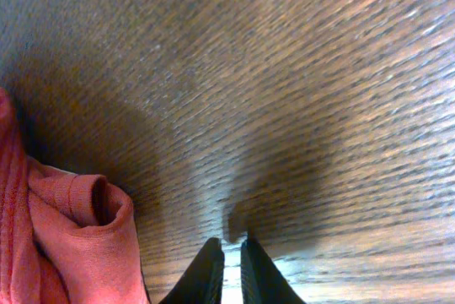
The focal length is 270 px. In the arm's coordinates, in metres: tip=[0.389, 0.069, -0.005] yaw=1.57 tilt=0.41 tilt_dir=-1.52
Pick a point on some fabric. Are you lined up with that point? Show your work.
Fabric: pixel (51, 246)
Going straight down, the gripper lands at: (236, 242)
Error right in the image ≈ -0.062 m
Error up in the image ≈ -0.002 m
Image right, in the arm's axes = (cos(yaw), sin(yaw)) = (cos(1.57), sin(1.57)) = (0.001, 1.000)
Image up, in the arm's axes = (-sin(yaw), cos(yaw)) = (-1.000, 0.001)
Move = error right × image right + error up × image up = -0.062 × (0.001, 1.000) + (-0.002) × (-1.000, 0.001) = (0.002, -0.062) m
Target = tip + move = (0.389, 0.069) + (0.002, -0.062) = (0.391, 0.007) m
Length of the move = √(0.002² + (-0.062)²) = 0.062 m
Lined up (within 0.02 m)? 0.062 ≥ 0.02, so no
